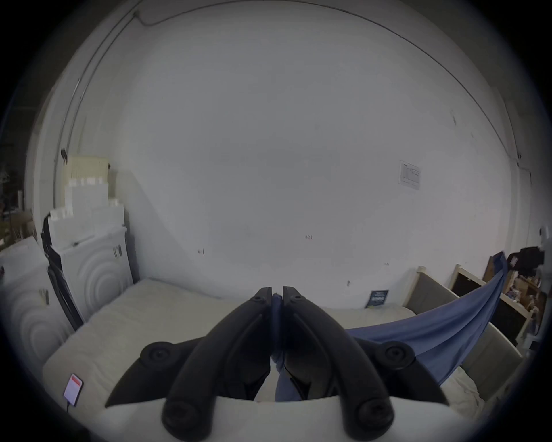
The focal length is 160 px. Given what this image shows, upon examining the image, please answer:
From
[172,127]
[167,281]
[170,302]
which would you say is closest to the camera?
[170,302]

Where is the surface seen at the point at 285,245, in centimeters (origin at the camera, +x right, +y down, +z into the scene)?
(5.3, 13.9, 93.9)

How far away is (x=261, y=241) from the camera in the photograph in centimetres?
93.7

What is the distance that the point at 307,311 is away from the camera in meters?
0.079

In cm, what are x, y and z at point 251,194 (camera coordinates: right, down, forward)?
(-13.8, -15.3, 89.2)

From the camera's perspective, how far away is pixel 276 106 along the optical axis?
794mm

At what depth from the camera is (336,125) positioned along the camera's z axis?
0.807 m

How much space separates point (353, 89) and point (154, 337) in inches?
69.07

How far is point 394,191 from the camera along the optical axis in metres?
0.868

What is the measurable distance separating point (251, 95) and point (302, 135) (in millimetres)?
403

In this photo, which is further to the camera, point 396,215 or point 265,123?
point 396,215

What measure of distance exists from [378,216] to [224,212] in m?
0.942

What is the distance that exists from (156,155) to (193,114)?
36.7 centimetres

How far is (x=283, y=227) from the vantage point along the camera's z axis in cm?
92.2

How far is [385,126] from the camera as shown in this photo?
2.582 feet

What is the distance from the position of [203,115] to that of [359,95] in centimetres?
99.4

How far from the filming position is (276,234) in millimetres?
930

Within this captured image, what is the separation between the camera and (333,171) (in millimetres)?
860

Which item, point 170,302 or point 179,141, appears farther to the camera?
point 179,141

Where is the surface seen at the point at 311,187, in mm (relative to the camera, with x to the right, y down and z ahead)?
(196, -188, 880)

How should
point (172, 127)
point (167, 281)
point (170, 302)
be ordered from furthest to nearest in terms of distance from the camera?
point (167, 281) > point (172, 127) > point (170, 302)

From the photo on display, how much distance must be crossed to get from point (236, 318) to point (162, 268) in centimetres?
126.6

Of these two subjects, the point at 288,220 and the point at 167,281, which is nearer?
the point at 288,220
